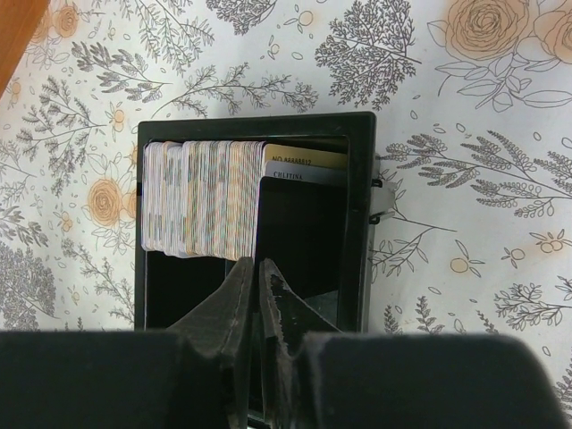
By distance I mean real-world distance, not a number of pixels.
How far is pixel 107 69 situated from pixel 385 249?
0.834 ft

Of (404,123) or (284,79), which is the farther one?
(284,79)

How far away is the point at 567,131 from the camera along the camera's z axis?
0.193 metres

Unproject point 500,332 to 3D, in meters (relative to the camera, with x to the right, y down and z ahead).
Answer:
(0.112, 0.061, 0.208)

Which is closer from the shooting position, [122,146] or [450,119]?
[450,119]

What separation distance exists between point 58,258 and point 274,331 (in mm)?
329

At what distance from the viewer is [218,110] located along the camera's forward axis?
26.5 centimetres

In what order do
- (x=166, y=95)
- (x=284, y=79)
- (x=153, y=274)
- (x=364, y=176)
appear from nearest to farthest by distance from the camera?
(x=364, y=176), (x=153, y=274), (x=284, y=79), (x=166, y=95)

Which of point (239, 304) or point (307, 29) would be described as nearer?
point (239, 304)

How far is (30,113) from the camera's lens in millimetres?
341

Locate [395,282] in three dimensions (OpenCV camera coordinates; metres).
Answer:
(0.062, 0.039, 0.227)

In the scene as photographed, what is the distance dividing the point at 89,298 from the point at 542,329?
324 millimetres

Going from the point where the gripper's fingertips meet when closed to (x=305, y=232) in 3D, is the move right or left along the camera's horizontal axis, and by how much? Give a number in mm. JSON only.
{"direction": "right", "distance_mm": 20}

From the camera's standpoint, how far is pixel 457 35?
0.684ft

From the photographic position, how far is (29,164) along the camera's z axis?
34.5 cm

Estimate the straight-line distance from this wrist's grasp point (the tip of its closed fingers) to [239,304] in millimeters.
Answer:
53

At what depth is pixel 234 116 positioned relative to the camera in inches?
10.25

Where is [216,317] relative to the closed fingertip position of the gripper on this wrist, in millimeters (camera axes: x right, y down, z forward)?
(-4, 3, -63)

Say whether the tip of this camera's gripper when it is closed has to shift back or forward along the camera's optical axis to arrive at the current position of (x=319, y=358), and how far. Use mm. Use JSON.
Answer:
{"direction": "back", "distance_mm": 112}

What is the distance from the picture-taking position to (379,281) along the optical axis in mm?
230

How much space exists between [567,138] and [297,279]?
14.7 cm

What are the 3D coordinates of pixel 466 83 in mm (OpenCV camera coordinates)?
(93, -68, 208)

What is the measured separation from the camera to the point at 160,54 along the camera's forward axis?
0.281 meters

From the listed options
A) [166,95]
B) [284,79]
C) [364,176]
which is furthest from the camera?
[166,95]

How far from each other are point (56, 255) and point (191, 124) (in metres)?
0.239

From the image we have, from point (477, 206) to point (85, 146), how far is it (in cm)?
29.6

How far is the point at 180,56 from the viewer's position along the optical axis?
0.901 feet
